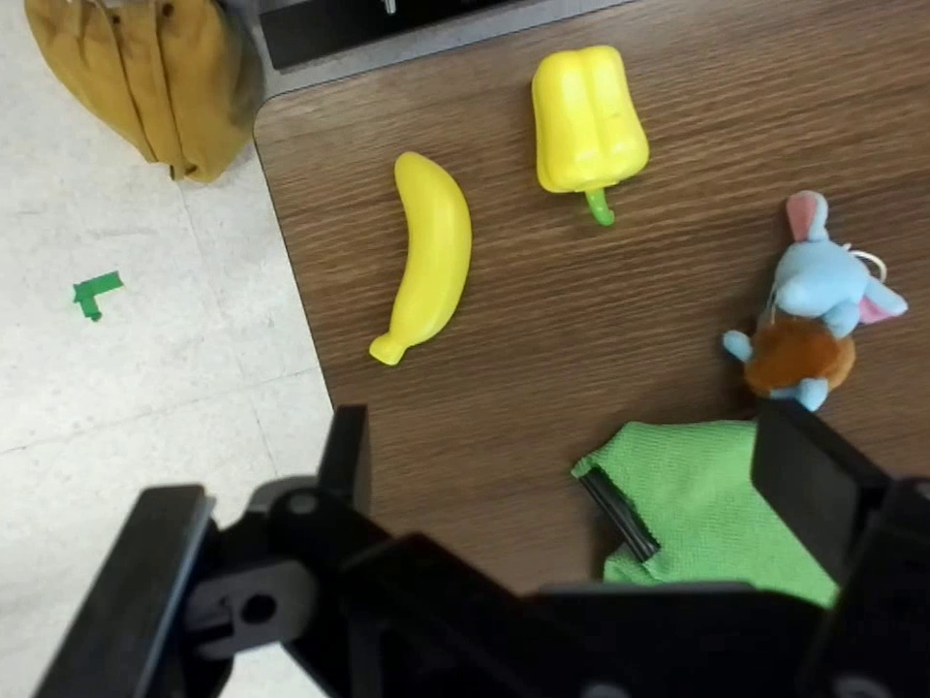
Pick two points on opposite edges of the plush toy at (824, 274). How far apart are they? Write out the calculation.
True size ≈ 4.1 cm
Opposite edges: (782, 312), (850, 251)
Size in the image = √((850 − 782)² + (312 − 251)²) = 91 px
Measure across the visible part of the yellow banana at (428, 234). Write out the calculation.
True size ≈ 8.2 cm
Opposite edges: (414, 345), (438, 165)
Size in the image = √((438 − 414)² + (345 − 165)²) = 182 px
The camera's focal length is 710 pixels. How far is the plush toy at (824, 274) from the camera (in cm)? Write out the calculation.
Depth = focal length × true size / size in the image = 710 × 4.1 / 91 = 32.0 cm
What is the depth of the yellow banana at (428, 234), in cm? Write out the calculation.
Depth = focal length × true size / size in the image = 710 × 8.2 / 182 = 32.0 cm
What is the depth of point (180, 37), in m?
0.804
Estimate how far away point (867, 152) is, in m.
0.331
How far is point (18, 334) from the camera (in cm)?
106.0
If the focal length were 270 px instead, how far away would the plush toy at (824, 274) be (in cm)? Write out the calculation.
Depth = focal length × true size / size in the image = 270 × 4.1 / 91 = 12.2 cm
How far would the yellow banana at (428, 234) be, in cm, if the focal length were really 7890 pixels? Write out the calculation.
Depth = focal length × true size / size in the image = 7890 × 8.2 / 182 = 355.5 cm
